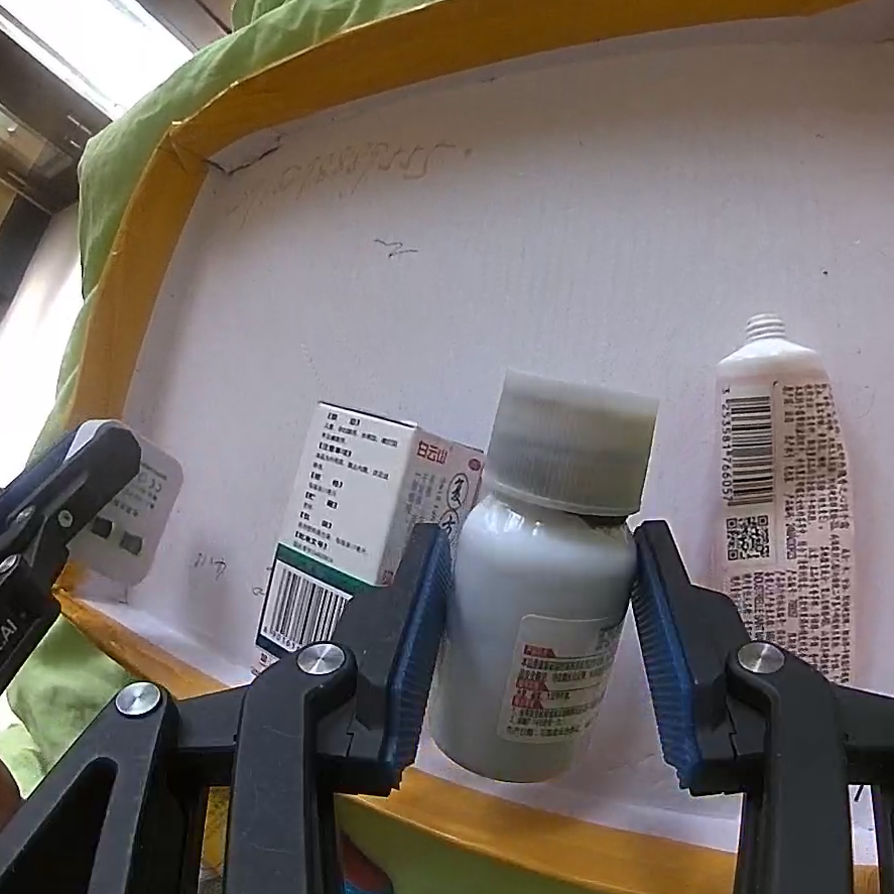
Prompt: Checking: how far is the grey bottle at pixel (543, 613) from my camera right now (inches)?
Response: 3.8 in

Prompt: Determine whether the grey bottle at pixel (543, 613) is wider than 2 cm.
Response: yes

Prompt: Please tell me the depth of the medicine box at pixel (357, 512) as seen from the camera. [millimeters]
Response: 137 mm

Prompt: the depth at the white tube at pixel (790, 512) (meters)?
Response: 0.119 m

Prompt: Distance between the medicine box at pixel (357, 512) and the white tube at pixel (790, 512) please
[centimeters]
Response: 9.6 cm

